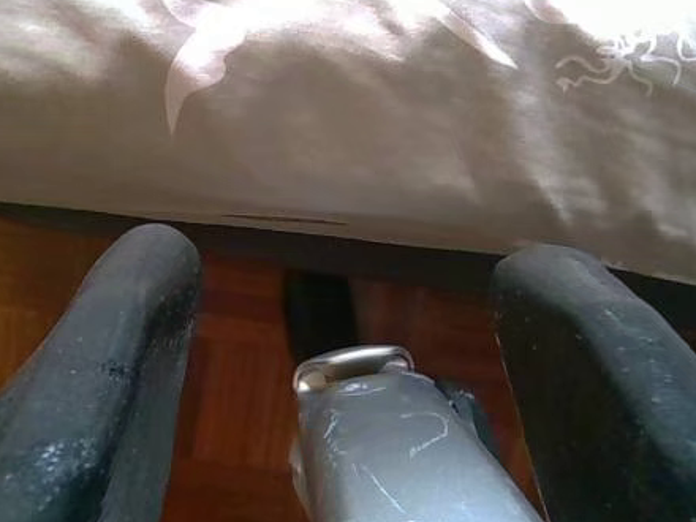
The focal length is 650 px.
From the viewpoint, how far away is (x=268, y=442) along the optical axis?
0.683 m

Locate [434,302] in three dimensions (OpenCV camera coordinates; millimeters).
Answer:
(91, 45, 698)

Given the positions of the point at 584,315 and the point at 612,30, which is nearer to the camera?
the point at 584,315

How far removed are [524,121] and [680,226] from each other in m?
0.090

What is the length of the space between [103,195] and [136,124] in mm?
51

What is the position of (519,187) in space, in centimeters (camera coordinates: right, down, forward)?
(7.0, -3.1, 26.9)

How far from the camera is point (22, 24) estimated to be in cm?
21.8

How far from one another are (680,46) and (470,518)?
0.184m

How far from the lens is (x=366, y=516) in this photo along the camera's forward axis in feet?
0.646

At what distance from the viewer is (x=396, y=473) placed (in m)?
0.220

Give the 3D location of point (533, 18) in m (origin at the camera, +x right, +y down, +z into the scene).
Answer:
(0.068, -0.089, 0.235)

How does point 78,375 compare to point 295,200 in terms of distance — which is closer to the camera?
point 78,375

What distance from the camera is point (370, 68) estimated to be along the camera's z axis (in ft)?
0.772

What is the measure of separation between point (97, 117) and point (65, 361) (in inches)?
7.78

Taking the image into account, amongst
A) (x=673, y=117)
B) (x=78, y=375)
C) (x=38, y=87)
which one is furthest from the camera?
(x=673, y=117)

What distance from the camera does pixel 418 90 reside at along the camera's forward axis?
24.2 cm

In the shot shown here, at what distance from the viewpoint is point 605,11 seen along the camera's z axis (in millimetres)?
237

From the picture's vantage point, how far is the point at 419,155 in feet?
0.850

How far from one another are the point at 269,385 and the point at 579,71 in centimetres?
51.2

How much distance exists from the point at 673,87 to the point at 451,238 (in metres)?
0.104

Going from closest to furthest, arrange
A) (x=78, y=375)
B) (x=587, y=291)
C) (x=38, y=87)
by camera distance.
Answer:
1. (x=78, y=375)
2. (x=587, y=291)
3. (x=38, y=87)

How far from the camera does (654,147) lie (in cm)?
26.0

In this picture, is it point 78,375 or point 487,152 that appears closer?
point 78,375
